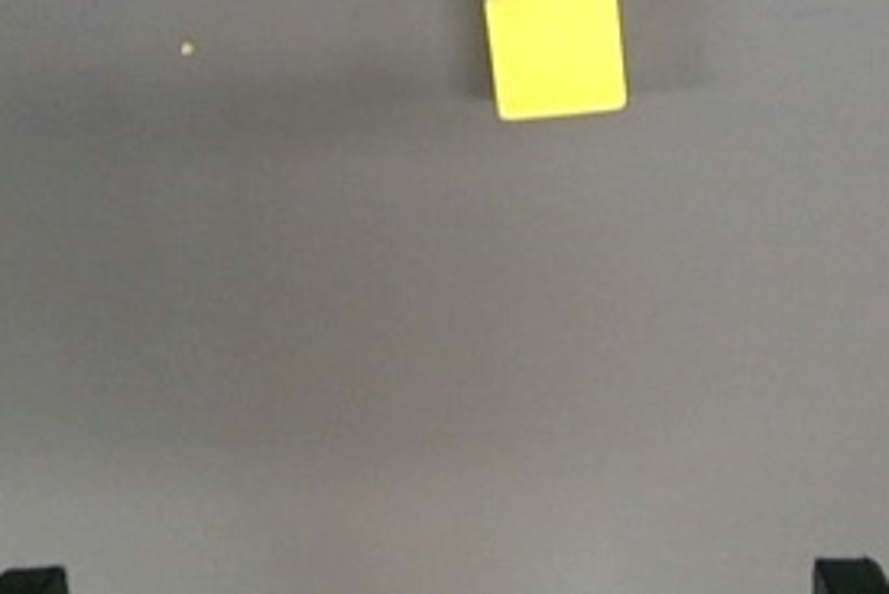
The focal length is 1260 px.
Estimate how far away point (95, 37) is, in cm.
52.7
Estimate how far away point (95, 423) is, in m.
0.591
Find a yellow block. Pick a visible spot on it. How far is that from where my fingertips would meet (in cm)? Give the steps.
Where the fingertips would meet: pixel (444, 585), depth ≈ 16.4 cm
Yellow block: pixel (553, 17), depth ≈ 47.1 cm
Forward = object depth - fingertip depth = 47.1 - 16.4 = 30.7 cm
Right of the fingertips ≈ 2.0 cm
Down from the fingertips ≈ -10.1 cm
Total distance = √(forward² + right² + down²) = √(30.7² + 2.0² + (-10.1)²) = 32.4 cm
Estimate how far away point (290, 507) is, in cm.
60.4
